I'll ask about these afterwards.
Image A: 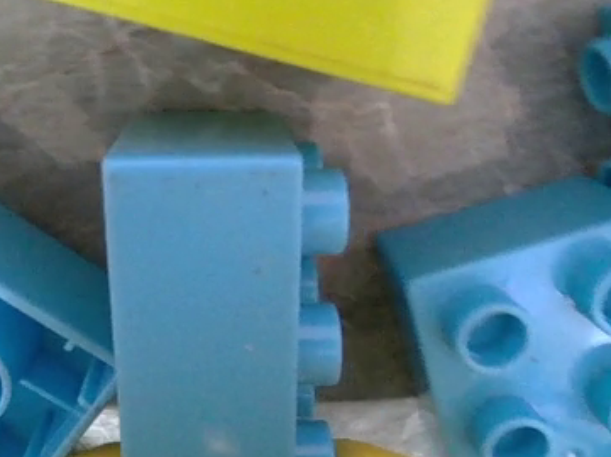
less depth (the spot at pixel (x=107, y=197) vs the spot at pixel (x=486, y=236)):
spot at pixel (x=107, y=197)
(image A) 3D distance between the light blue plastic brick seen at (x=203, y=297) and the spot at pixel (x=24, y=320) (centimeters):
3.2
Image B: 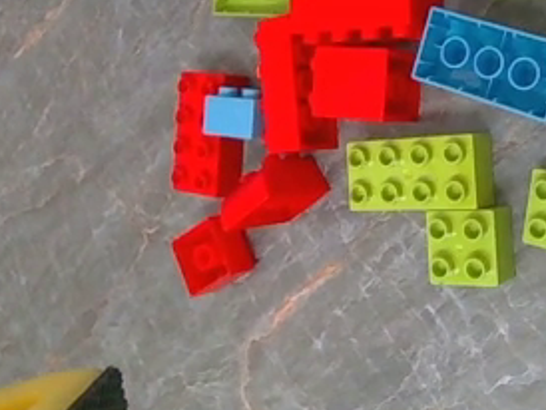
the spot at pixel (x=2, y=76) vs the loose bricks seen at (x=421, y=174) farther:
spot at pixel (x=2, y=76)
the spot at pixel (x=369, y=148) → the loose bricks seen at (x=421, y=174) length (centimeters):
2.8
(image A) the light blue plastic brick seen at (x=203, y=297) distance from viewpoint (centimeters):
6.4
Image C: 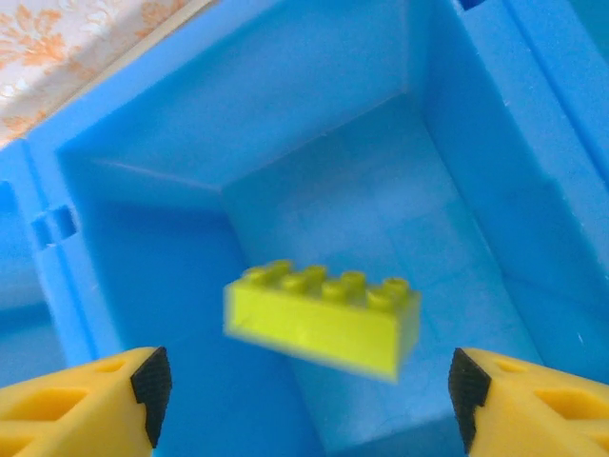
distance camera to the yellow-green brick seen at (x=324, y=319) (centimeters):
12.2
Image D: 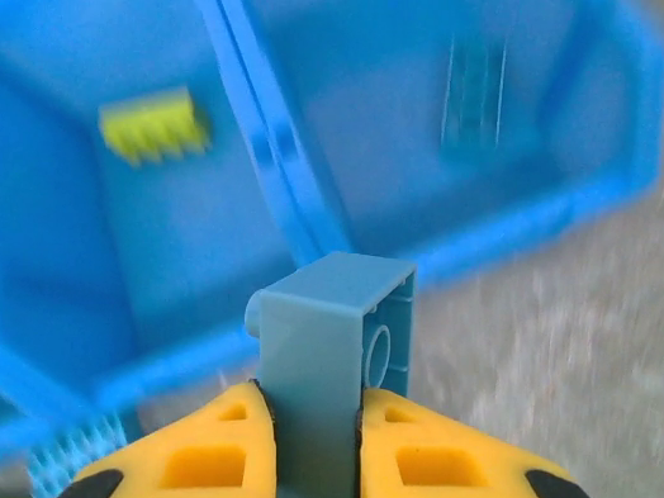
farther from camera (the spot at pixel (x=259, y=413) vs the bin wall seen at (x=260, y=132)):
bin wall seen at (x=260, y=132)
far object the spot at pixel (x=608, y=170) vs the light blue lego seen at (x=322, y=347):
spot at pixel (x=608, y=170)
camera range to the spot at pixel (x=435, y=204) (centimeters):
29.9
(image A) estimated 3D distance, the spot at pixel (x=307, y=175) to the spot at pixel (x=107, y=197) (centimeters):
2.3
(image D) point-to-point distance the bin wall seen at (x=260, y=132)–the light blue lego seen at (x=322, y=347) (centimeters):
14.6
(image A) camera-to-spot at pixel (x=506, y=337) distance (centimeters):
8.4
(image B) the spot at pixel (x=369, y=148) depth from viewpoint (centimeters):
34.8
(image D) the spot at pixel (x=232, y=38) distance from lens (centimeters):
22.4
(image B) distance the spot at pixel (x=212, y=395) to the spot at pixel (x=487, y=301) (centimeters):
17.8
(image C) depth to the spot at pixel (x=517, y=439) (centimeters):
6.6
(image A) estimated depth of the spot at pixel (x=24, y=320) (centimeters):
8.2
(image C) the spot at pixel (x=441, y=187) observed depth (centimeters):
19.6
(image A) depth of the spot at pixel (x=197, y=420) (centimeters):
6.8
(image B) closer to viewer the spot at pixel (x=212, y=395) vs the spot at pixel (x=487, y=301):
spot at pixel (x=487, y=301)
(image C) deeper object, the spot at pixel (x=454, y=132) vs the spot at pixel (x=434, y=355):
spot at pixel (x=434, y=355)
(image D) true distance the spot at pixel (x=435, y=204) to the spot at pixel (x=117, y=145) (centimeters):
21.0
